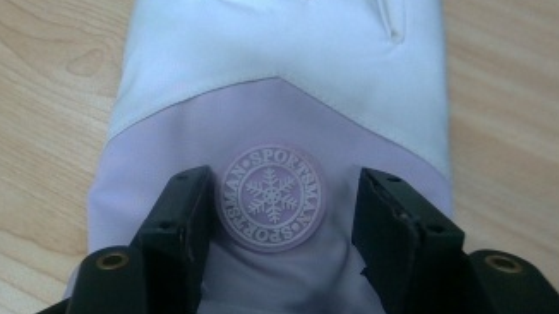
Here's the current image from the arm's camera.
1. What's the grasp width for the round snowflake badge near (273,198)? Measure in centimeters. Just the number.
2.6
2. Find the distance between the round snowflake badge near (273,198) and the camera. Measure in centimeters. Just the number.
9.5
